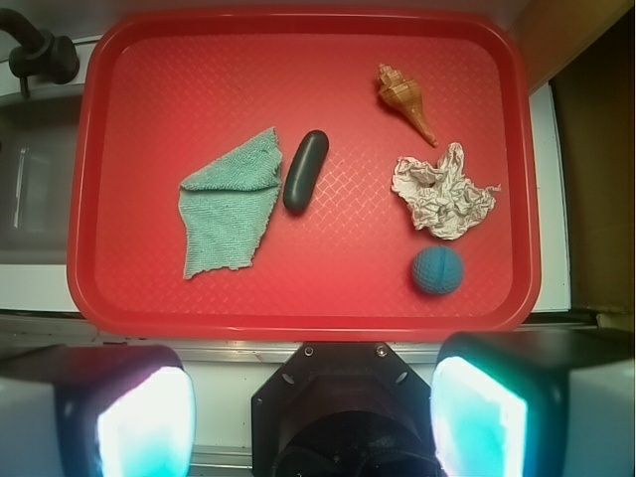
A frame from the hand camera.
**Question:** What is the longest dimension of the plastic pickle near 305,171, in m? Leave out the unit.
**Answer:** 0.069

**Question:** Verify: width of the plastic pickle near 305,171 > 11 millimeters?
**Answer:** yes

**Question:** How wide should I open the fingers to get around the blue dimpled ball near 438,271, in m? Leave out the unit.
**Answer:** 0.038

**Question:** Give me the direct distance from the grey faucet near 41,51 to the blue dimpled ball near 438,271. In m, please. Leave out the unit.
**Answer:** 0.382

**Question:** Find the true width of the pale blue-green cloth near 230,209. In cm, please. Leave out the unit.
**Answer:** 8.3

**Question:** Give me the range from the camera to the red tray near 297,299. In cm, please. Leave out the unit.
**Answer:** 26.4

